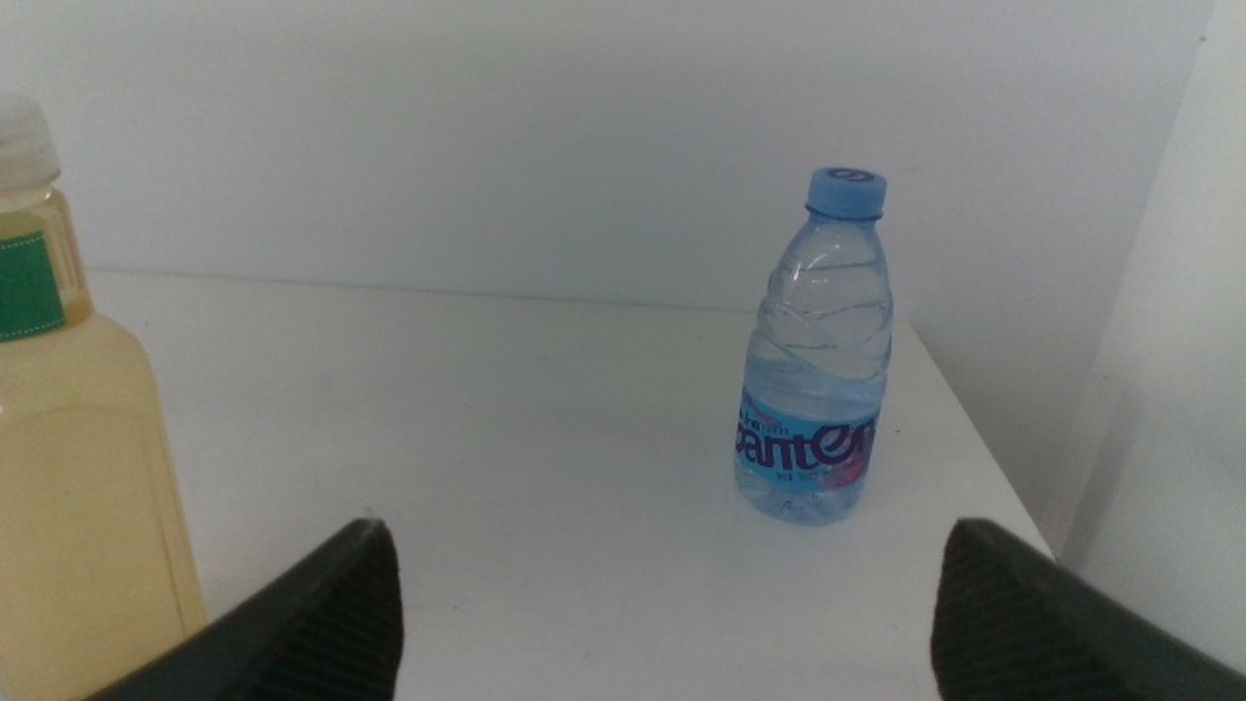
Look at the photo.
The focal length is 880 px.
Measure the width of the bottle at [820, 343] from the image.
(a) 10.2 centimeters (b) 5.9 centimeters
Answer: (b) 5.9 centimeters
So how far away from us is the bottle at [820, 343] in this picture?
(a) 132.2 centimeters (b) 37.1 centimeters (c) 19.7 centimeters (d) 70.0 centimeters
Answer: (b) 37.1 centimeters
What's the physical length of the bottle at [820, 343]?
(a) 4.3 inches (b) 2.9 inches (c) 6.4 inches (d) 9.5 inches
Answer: (c) 6.4 inches
